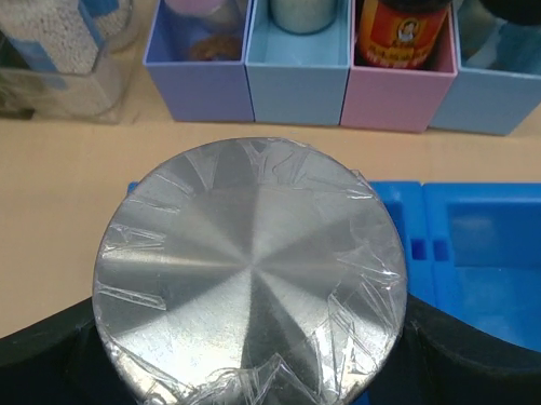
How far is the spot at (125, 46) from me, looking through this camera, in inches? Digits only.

15.6

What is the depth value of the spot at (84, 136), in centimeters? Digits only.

36.4

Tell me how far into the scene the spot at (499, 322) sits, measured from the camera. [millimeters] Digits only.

285

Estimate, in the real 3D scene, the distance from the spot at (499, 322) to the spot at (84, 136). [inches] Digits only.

14.0

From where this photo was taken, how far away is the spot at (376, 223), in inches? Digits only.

3.6

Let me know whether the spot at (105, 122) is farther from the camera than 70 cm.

nope

